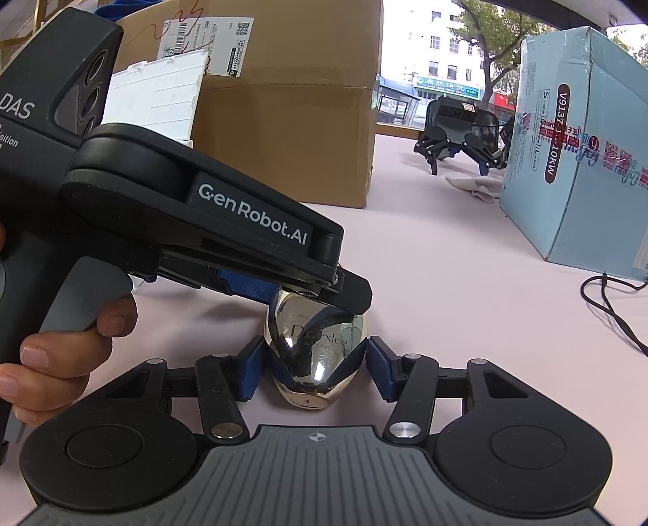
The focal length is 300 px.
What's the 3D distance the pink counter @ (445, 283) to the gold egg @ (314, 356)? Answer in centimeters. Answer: My estimate is 15.7 cm.
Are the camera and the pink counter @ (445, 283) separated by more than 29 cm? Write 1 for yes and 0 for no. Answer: 0
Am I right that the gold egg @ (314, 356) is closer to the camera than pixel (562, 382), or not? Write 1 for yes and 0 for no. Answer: 1
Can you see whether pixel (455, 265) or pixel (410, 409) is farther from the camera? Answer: pixel (455, 265)
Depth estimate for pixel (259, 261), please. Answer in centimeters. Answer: I'd say 8.7 cm.
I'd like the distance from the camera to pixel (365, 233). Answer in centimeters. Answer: Maybe 29.6 cm.
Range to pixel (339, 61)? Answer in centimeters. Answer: Depth: 25.0 cm.
